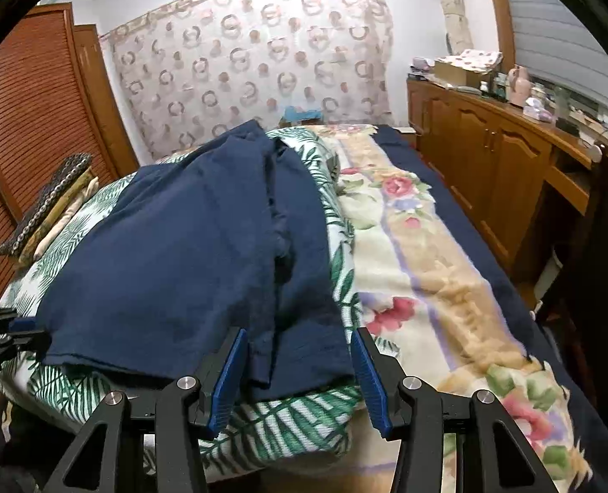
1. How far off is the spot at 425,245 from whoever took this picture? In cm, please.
55.8
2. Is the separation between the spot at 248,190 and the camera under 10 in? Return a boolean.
true
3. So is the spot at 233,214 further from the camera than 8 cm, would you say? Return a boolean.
true
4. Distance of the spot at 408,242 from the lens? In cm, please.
57.5
